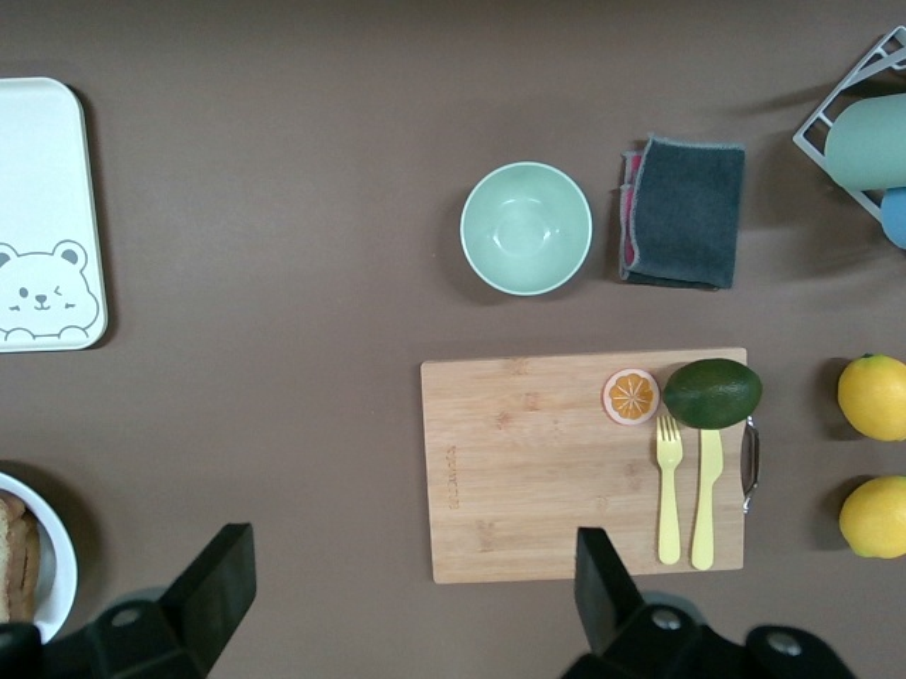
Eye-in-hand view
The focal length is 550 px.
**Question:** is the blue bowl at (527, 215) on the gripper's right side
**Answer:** yep

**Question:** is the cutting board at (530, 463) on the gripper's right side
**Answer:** yep

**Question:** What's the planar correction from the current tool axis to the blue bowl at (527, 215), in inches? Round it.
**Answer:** right: 3 inches / up: 5 inches

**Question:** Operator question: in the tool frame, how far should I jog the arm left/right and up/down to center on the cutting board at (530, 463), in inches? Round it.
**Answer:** right: 4 inches / down: 4 inches

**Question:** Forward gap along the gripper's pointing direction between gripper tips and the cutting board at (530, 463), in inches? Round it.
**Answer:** approximately 15 inches

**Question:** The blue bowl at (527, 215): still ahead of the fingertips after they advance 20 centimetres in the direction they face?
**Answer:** yep

